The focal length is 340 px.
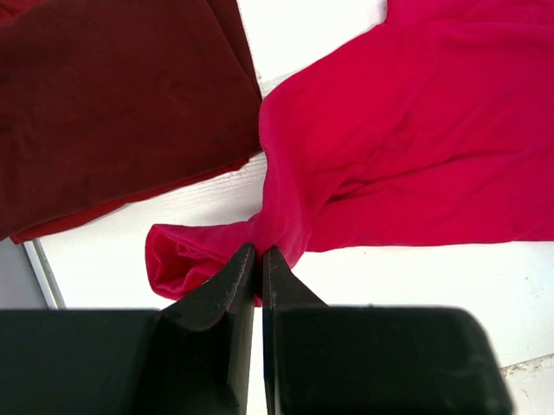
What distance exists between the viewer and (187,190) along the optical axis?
1.231 feet

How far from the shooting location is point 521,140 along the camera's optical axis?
368 mm

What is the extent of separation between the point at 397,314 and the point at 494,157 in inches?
16.19

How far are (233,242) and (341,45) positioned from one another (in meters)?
0.270

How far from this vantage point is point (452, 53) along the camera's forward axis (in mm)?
351

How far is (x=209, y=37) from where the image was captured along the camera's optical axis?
30.5 cm

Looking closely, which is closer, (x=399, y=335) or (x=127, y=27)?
(x=399, y=335)

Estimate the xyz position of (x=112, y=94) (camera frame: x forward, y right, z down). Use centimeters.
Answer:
(31.7, -15.3, -11.2)

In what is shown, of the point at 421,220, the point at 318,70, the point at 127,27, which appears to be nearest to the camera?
the point at 127,27

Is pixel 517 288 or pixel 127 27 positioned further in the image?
pixel 517 288

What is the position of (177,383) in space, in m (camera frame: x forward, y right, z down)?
(0.035, -0.010, 0.018)

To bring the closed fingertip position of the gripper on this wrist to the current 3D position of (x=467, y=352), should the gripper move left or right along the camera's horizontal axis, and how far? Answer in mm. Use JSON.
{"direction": "right", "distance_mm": 24}

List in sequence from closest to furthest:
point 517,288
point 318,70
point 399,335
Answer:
point 399,335 → point 318,70 → point 517,288

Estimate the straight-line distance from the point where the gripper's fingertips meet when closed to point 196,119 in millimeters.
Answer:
209

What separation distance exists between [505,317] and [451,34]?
33.4cm

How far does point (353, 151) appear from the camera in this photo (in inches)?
13.81

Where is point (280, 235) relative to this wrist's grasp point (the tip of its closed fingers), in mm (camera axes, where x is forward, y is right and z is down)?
(13, 9, -6)

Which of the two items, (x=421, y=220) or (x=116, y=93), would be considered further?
(x=421, y=220)

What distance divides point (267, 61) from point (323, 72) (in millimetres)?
62

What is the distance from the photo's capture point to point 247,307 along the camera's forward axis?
7.9cm

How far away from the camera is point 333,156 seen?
0.349 m

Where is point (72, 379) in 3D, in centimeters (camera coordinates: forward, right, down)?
(3.0, -1.8, 1.5)

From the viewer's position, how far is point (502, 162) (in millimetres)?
369

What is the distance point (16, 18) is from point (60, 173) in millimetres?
139

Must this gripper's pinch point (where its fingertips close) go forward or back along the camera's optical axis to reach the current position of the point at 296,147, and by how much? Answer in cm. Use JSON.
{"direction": "forward", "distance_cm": 18.3}

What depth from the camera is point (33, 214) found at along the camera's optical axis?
1.008ft

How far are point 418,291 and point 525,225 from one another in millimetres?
140
